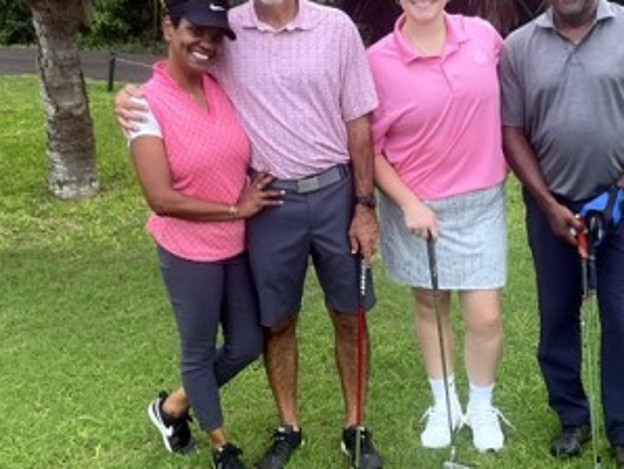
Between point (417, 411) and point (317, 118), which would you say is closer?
point (317, 118)

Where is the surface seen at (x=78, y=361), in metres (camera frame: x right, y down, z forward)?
(-1.04, 0.57, 4.65)

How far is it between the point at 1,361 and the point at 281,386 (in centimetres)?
167

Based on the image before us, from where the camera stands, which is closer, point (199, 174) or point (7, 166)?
point (199, 174)

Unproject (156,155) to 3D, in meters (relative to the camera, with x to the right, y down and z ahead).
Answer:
(-0.46, -0.23, 3.03)

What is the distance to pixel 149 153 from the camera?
303cm

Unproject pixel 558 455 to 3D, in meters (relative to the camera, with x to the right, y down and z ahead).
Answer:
(0.88, 0.79, 3.57)

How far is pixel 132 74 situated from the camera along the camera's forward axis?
13.8 meters

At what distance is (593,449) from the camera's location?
3.52 metres

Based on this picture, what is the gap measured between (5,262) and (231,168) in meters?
3.45

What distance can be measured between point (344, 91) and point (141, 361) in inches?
78.6

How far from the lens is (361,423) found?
11.7 ft

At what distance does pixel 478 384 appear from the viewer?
364 centimetres

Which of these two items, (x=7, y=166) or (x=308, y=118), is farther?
(x=7, y=166)

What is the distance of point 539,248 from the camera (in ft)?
11.1

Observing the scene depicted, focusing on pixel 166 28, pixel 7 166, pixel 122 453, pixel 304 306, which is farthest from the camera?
pixel 7 166

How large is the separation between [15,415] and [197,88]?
173 centimetres

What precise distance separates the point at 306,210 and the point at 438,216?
1.52 feet

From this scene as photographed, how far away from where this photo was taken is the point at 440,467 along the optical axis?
3549 millimetres

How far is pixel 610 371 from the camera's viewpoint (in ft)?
11.1

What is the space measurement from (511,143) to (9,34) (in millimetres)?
16275

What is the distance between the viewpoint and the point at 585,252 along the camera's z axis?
3212 millimetres

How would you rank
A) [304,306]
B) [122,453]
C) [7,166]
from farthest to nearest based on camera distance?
[7,166], [304,306], [122,453]
